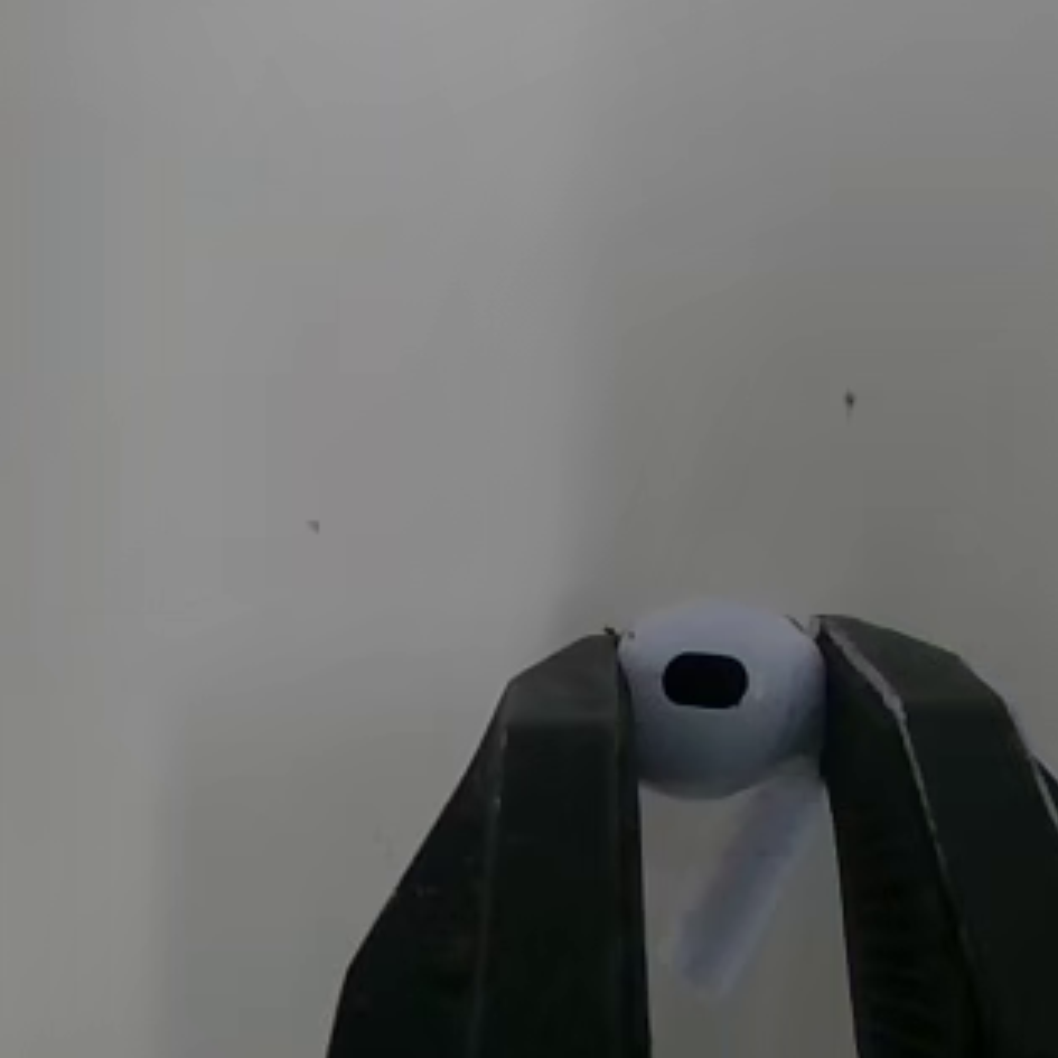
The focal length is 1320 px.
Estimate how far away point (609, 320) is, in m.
0.10
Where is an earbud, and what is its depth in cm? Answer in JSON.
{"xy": [717, 680], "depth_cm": 9.7}
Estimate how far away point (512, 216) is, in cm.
10.4
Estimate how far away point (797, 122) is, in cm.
10.4
